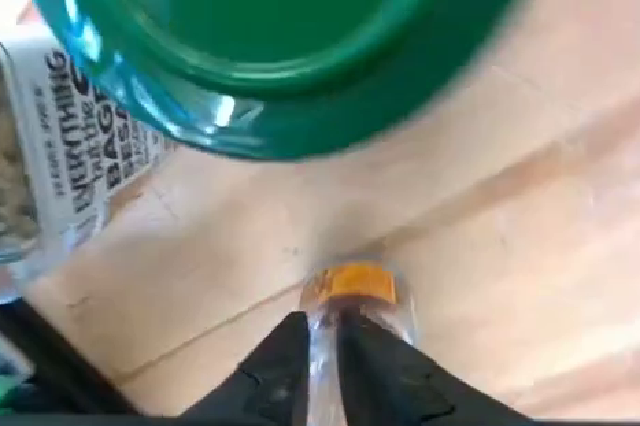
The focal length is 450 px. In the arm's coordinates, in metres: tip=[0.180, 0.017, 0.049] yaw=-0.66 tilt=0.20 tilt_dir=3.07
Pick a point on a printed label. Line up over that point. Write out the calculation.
Printed label: at (78, 134)
Where the gripper would land: (331, 232)
Error right in the picture: about -0.056 m
Error up in the picture: about 0.045 m
Picture right, in the arm's axes = (cos(yaw), sin(yaw)) = (cos(-0.66), sin(-0.66)) = (0.790, -0.613)
Picture up, in the arm's axes = (-sin(yaw), cos(yaw)) = (0.613, 0.790)
Move = error right * picture right + error up * picture up = -0.056 * (0.790, -0.613) + 0.045 * (0.613, 0.790) = (-0.017, 0.070) m
New position = tip + move = (0.180, 0.017) + (-0.017, 0.070) = (0.163, 0.087) m
Length of the move = sqrt((-0.017)^2 + 0.070^2) = 0.072 m
Lined up already (within 0.02 m)? 0.072 >= 0.02, so no
